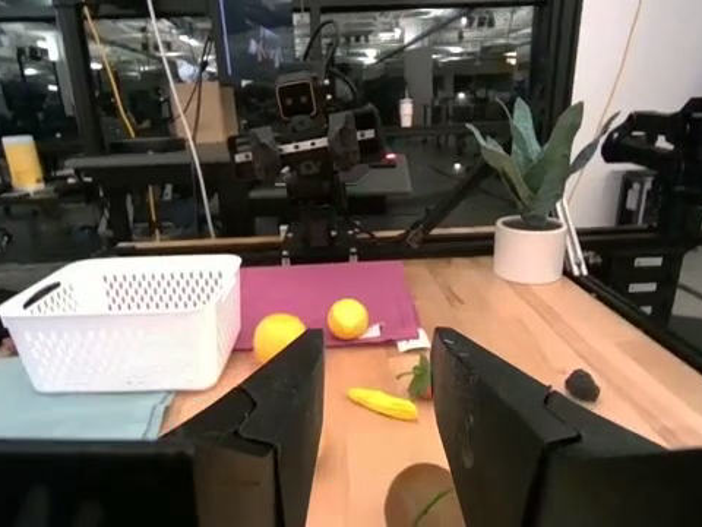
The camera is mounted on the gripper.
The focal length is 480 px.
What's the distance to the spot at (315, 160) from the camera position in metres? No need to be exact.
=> Roughly 0.59 m
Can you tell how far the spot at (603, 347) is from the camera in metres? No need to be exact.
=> Roughly 0.48 m
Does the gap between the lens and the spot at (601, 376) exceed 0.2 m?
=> Yes
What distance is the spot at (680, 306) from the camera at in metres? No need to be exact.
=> Roughly 0.80 m
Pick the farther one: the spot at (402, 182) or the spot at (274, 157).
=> The spot at (402, 182)
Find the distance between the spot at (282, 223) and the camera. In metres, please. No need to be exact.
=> Roughly 1.06 m
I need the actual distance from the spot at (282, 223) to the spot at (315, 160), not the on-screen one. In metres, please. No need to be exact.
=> Roughly 0.48 m
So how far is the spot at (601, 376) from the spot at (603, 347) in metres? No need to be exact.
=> Roughly 0.06 m
